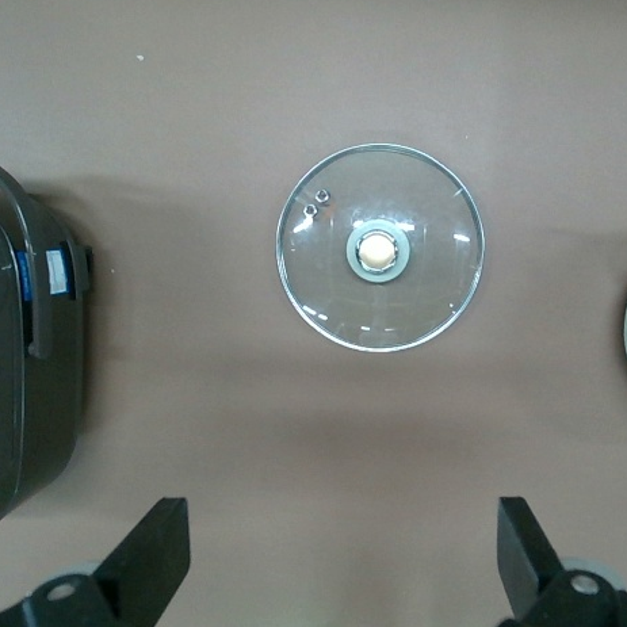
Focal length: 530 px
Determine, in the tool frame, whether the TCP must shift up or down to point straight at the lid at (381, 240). up
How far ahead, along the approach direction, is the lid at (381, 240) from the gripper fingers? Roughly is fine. 42 cm
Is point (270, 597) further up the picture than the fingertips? no
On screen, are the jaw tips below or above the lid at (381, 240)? below
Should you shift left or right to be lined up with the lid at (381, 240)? right
